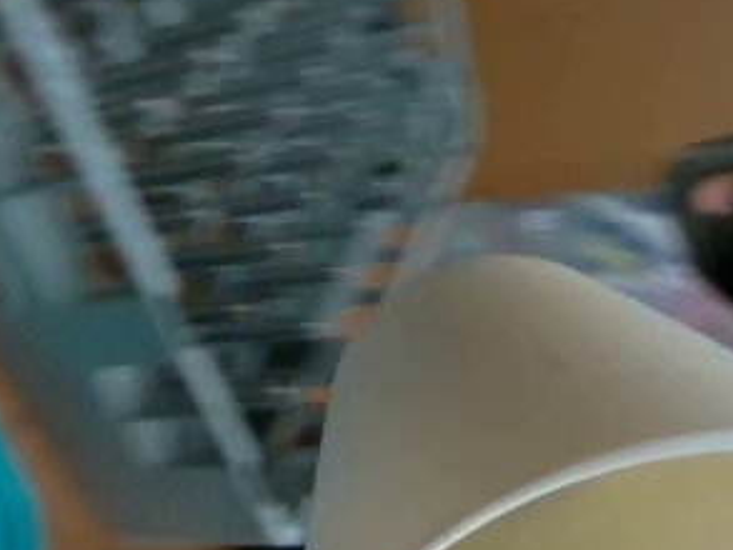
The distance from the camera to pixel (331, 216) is 57.5 centimeters.
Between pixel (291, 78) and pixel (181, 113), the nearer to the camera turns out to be pixel (181, 113).
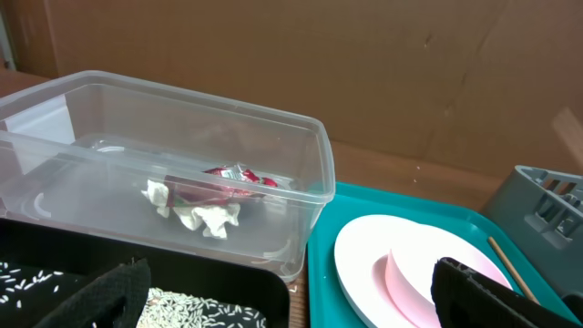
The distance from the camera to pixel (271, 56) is 55.7 centimeters.
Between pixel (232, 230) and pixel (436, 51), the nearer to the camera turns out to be pixel (232, 230).
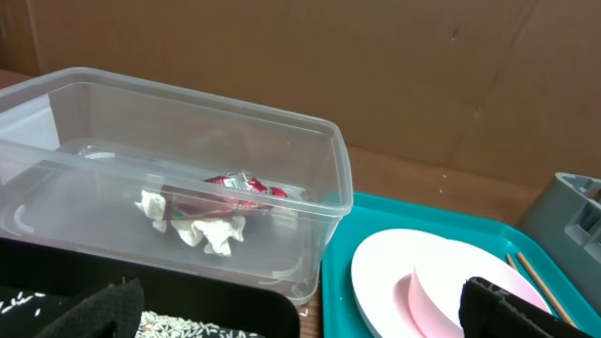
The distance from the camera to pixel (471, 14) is 51.4 centimeters.
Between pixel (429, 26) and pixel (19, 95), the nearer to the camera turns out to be pixel (19, 95).
